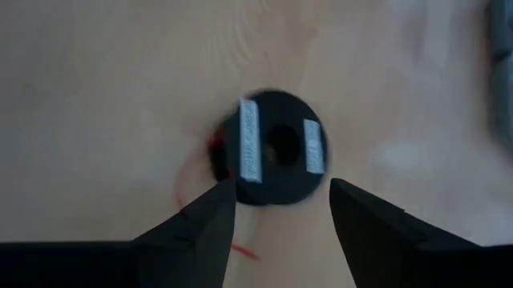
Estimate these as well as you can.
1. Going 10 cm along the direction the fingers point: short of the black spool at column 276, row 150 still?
No.
